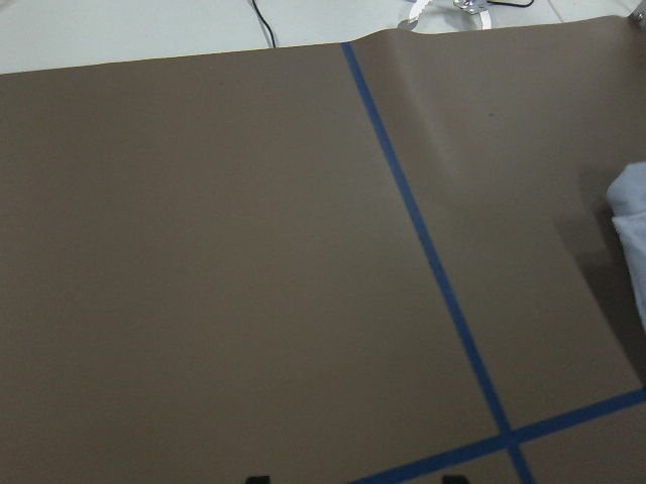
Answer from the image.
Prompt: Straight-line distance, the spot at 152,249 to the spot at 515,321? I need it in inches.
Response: 11.4 inches

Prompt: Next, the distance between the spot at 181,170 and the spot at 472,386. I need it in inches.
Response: 11.4 inches

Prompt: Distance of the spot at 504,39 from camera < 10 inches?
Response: nope

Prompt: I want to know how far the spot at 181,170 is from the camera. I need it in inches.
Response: 15.6 inches

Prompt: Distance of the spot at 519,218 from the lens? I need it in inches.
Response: 16.4 inches

